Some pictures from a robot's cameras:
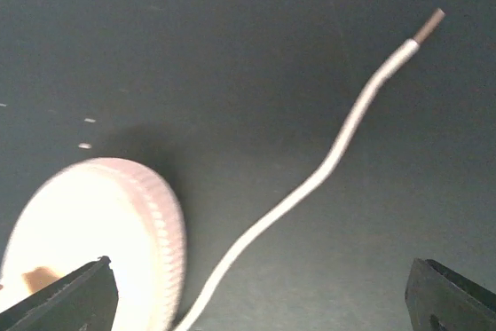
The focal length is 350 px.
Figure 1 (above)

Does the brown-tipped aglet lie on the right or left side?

right

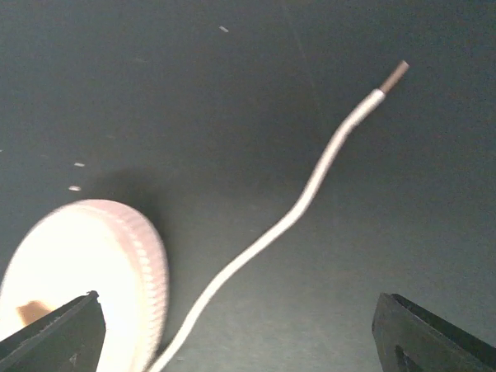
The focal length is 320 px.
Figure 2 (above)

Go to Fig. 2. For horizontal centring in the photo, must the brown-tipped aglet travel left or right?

left

